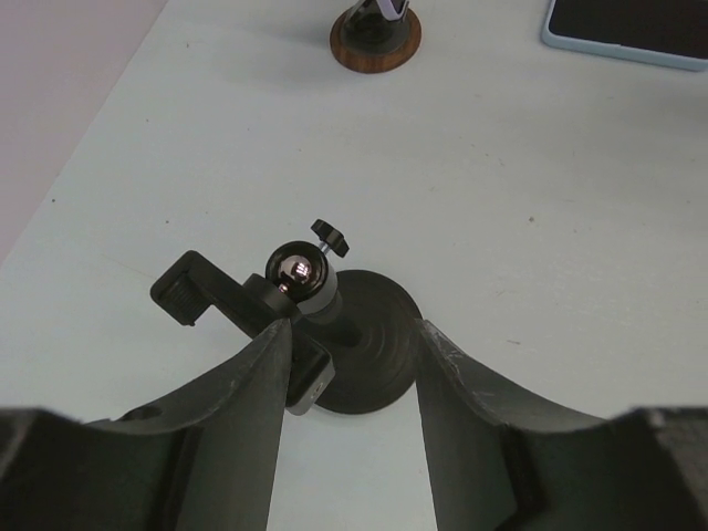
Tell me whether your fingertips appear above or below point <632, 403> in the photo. In the photo, the fingertips are above point <632, 403>.
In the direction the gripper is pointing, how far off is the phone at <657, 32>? 0.332 metres more.
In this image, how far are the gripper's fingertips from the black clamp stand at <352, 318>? Around 0.185 metres, I'd say.
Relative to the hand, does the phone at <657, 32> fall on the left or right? My answer: right.
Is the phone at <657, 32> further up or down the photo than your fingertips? The phone at <657, 32> is further up in the photo.
